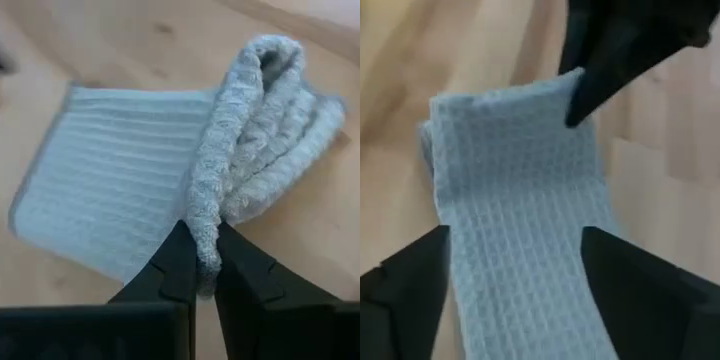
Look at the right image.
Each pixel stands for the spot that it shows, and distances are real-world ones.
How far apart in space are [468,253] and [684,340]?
137 mm

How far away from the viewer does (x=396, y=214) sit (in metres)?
0.184

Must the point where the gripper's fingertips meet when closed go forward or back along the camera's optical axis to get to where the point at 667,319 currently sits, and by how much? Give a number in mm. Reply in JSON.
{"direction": "back", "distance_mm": 41}

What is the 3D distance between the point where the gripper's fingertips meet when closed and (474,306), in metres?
0.084

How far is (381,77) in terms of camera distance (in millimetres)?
222

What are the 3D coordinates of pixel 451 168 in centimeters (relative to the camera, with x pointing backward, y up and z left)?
(-17.3, 0.6, 4.9)

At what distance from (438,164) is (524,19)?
0.594ft

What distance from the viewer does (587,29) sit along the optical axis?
0.172 metres

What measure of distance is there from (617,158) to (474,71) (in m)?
0.126

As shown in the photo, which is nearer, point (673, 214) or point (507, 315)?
point (507, 315)

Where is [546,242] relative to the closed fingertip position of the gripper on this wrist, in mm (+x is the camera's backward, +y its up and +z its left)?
(-90, -18, -11)

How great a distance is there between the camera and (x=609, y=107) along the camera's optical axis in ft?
0.876

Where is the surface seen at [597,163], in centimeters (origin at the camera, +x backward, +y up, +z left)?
(-22.0, 1.1, -3.6)

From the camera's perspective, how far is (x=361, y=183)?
0.610ft

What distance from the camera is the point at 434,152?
0.166 m

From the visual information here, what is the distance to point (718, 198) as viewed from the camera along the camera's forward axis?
0.256 meters

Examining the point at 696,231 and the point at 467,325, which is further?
the point at 696,231

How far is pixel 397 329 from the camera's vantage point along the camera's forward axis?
0.057 m

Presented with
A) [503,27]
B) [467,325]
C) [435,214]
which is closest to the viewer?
[467,325]

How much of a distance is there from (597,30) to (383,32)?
170mm

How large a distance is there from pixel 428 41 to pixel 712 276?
26.4 cm

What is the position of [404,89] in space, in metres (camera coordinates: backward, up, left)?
(-0.223, 0.066, 0.098)

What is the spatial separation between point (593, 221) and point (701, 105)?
0.510 ft

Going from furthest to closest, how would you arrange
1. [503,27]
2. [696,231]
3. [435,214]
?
[503,27] → [696,231] → [435,214]

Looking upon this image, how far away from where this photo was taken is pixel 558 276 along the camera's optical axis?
193 mm

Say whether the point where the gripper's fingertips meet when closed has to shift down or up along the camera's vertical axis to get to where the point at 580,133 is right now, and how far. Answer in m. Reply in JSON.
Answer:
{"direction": "up", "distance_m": 0.047}
